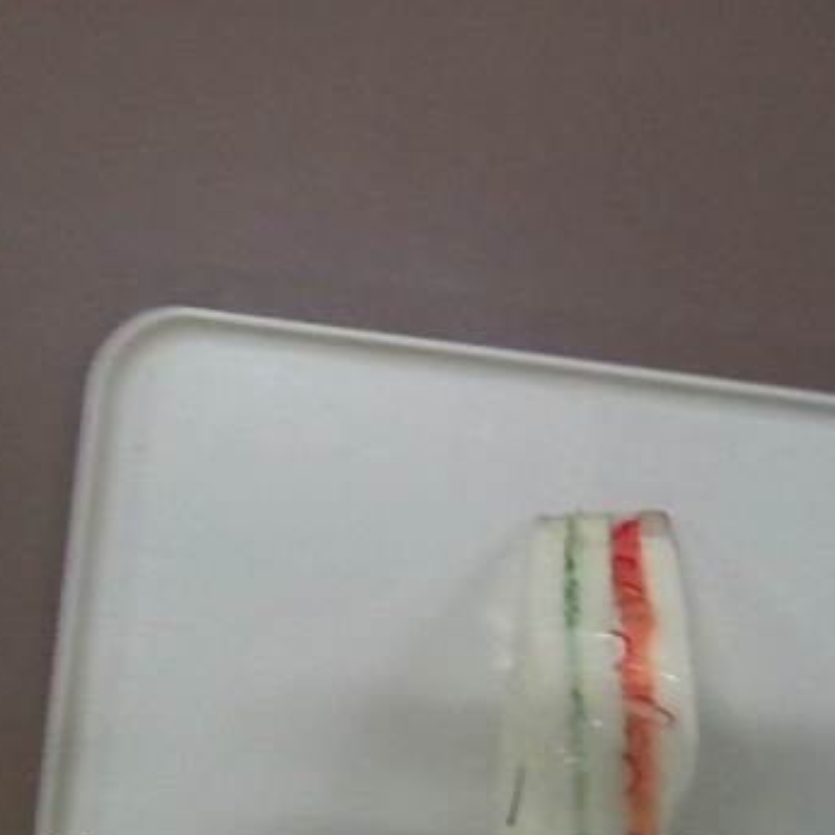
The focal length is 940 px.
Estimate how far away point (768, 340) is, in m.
0.336
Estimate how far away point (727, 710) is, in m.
0.341
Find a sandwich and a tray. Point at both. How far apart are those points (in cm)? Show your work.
Sandwich: at (594, 727), depth ≈ 29.8 cm
Tray: at (255, 562), depth ≈ 34.6 cm
Offset in the image plane ≈ 12.9 cm
Depth offset = 34.6 − 29.8 = 4.8 cm
Total distance = √(offset in the image plane² + depth offset²) = √(12.9² + 4.8²) = 13.8 cm
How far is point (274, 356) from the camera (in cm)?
34.2
